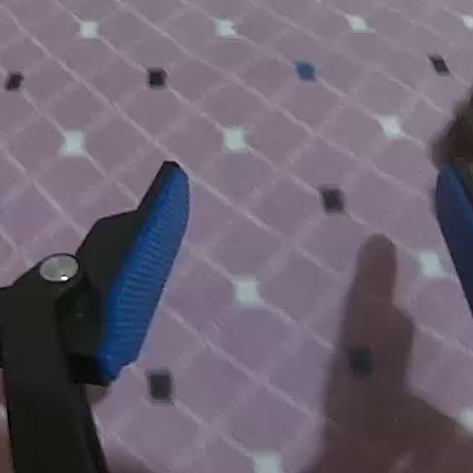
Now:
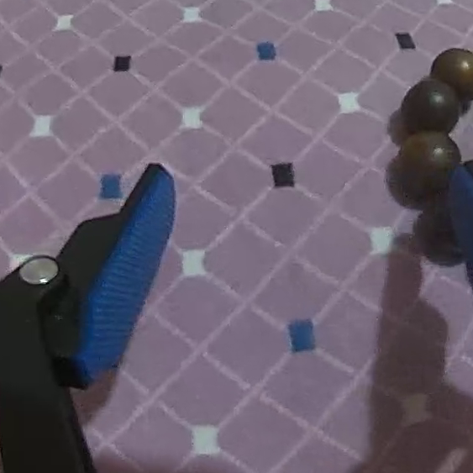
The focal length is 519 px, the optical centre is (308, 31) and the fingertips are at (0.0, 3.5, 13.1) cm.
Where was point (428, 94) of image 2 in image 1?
out of view
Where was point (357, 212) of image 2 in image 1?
[406, 238]
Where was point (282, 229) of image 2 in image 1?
[336, 257]
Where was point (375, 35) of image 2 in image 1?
[410, 58]
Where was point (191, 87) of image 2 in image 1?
[231, 107]
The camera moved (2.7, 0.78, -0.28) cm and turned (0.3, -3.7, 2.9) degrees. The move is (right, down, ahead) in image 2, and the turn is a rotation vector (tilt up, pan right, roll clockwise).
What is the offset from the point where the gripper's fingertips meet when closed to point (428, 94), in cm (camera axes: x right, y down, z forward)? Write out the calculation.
Match in image 1: out of view, so can't triangulate
Depth ≈ 15.7 cm
Right of the camera = (x - centre x) × depth / focal length = (428 - 308) × 15.7 / 519 = 3.6 cm
Down from the camera = (y - centre y) × depth / focal length = (94 - 31) × 15.7 / 519 = 1.9 cm
Offset = (right, down, depth) - fingertips = (3.6, 1.9, 15.7) - (0.0, 3.5, 13.1) = (3.6, -1.6, 2.6) cm
Is that point where the fingertips would close? no
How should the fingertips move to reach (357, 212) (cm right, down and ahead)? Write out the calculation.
Match in image 1: (406, 238)
Lens distortion: large, but it has little effect on this depth
With the camera's turn undone = (406, 238) rotated by (-0.3, 3.7, -2.9) degrees = (452, 238)
Parallax in x = 452 - 357 = 95 px
Pixels from centre = 452 - 308 = 144 px
Depth = (focal length × move right - pixels from centre × move ahead) / parallax = (519 × 2.7 - 144 × (-0.28)) / 95 = (1401.3 - (-40.32)) / 95 = 1441.62 / 95 = 15.2 cm
Right of the camera ≈ 1.5 cm
Down from the camera ≈ 5.6 cm
Offset = (right, down, depth) - fingertips = (1.5, 5.6, 15.2) - (0.0, 3.5, 13.1) = (1.5, 2.1, 2.1) cm
Is that point where the fingertips would close? no
